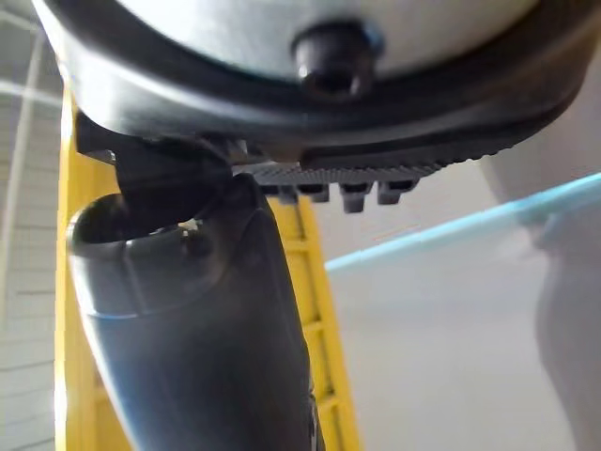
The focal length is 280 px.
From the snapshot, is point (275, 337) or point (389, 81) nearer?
point (389, 81)

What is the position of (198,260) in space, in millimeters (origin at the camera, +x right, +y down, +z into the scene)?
(-25, 7, 66)

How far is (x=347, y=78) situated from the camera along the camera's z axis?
0.053 meters

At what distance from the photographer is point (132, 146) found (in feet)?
0.226

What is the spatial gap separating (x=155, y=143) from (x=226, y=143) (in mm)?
17

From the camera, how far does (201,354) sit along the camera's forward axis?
0.235ft

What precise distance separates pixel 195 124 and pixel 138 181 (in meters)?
0.023

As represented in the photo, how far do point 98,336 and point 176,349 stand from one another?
20mm

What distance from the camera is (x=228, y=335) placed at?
0.072 meters

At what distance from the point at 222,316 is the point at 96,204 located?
0.042 metres

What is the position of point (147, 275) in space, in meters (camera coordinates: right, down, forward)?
(-0.036, 0.010, 0.065)

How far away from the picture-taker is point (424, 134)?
0.063 m

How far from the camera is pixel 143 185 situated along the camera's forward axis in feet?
0.232

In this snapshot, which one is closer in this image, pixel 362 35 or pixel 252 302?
pixel 362 35

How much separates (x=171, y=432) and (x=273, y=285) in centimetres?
4.8

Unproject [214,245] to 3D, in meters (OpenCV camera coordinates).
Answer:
(-0.022, 0.004, 0.067)

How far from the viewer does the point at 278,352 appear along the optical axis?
0.265 ft

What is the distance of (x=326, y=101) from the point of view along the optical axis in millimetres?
58

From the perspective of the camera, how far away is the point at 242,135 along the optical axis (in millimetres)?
64

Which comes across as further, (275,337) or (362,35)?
(275,337)
